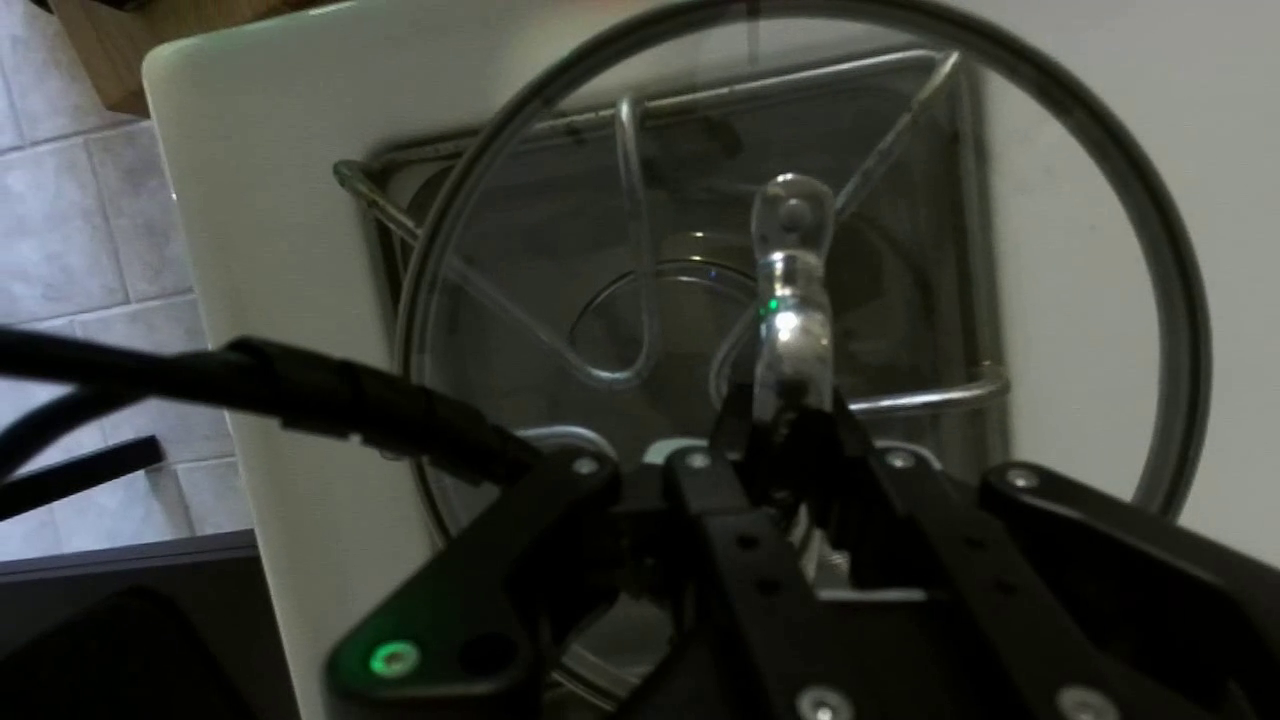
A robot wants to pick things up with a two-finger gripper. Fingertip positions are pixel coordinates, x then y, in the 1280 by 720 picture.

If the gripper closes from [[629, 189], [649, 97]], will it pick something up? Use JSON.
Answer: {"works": false, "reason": "finger_hits_object"}

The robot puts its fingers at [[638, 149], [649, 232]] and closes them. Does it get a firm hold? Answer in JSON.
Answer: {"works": false, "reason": "too_narrow"}

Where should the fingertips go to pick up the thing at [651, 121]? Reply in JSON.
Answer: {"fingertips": [[637, 77], [650, 299]]}

